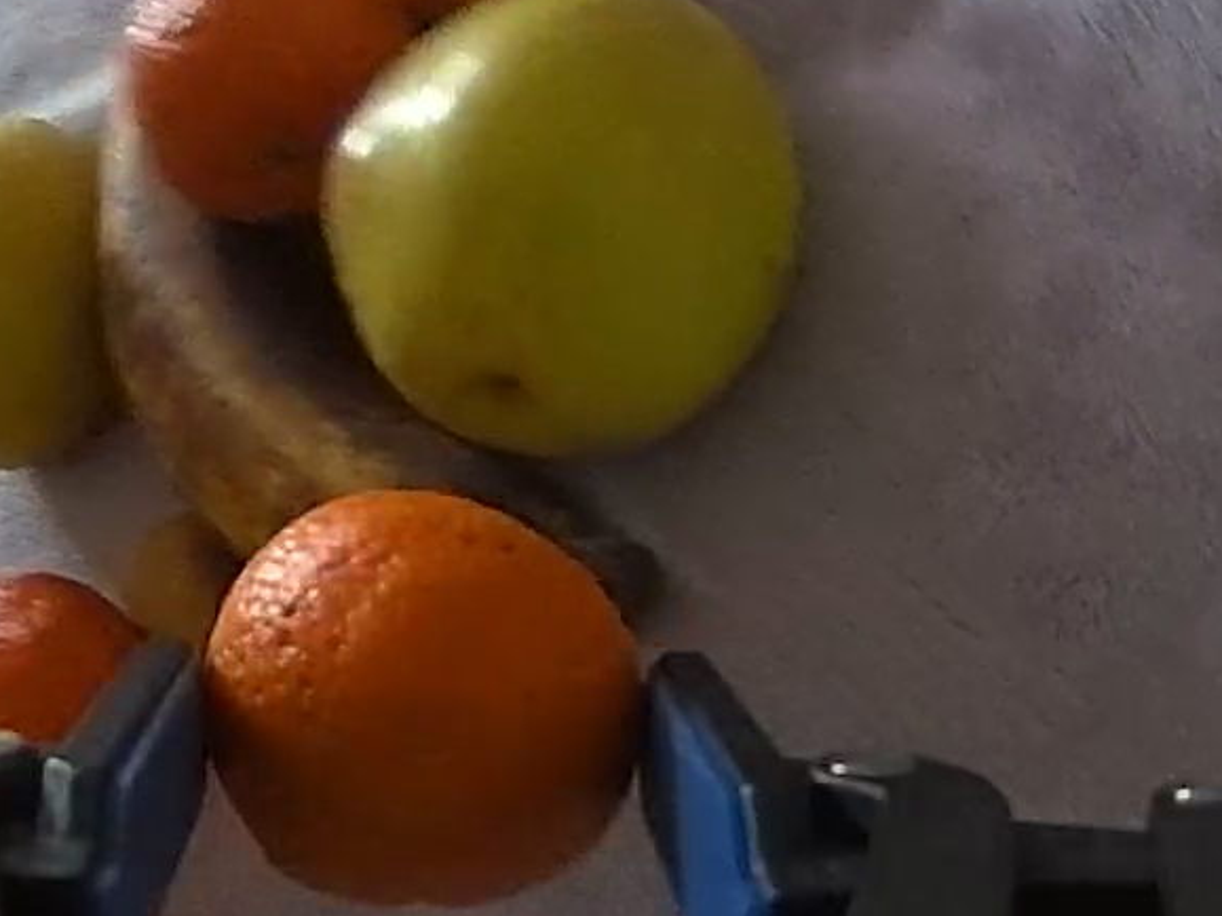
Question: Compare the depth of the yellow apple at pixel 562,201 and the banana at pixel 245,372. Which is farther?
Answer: Farther: the banana

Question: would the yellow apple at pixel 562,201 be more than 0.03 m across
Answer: Yes

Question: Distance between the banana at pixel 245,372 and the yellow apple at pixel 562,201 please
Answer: 0.07 m

